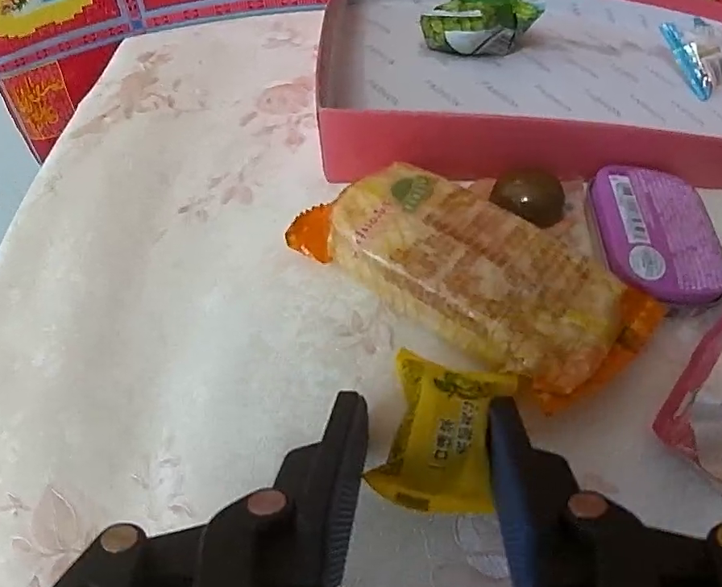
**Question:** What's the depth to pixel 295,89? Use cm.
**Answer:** 21.7 cm.

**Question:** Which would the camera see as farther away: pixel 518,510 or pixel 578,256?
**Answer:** Pixel 578,256.

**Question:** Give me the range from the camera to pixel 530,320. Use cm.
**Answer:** 12.0 cm.

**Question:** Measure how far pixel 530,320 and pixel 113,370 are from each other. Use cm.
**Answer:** 12.3 cm.

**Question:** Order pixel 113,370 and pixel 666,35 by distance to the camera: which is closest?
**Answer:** Pixel 113,370.

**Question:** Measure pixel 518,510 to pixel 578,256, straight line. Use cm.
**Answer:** 7.9 cm.

